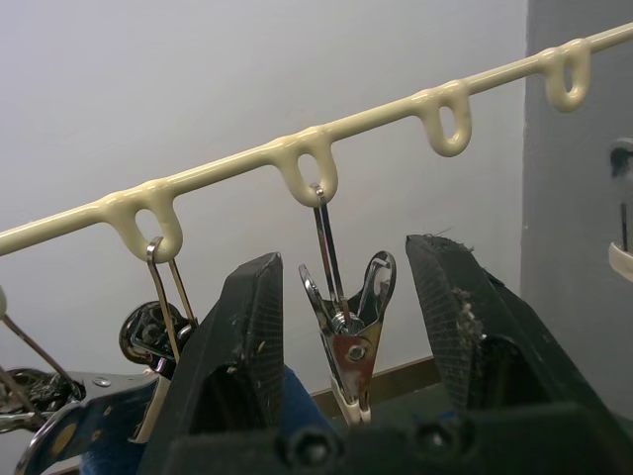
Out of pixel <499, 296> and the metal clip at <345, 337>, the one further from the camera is the metal clip at <345, 337>.
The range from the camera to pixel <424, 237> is 4.0 inches.
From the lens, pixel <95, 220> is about 4.6 inches away.
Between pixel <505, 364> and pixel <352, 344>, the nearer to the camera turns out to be pixel <505, 364>.
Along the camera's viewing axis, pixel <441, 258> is 3.3 inches out.
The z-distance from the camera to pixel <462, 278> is 3.0 inches.
